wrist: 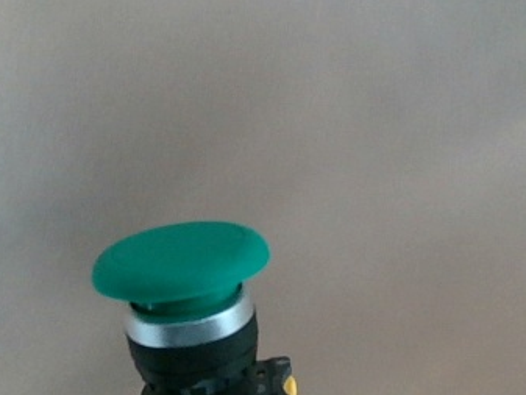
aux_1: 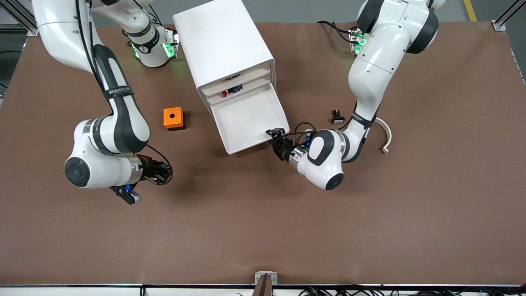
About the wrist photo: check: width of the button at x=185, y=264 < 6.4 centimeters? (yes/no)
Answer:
Yes
